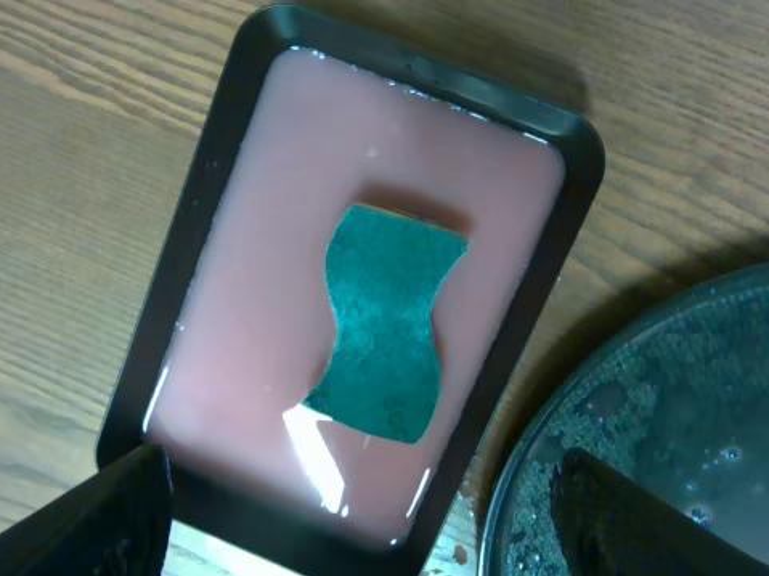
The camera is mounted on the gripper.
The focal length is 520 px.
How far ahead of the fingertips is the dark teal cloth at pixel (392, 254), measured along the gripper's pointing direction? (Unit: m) 0.175 meters
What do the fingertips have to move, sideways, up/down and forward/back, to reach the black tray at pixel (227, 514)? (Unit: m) left by 0.077 meters, down by 0.176 meters, forward by 0.140 meters
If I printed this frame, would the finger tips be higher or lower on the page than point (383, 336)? lower
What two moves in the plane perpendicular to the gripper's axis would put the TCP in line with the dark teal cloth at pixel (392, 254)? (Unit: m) right by 0.016 meters, down by 0.028 meters
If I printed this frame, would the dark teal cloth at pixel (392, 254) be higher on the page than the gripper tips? yes
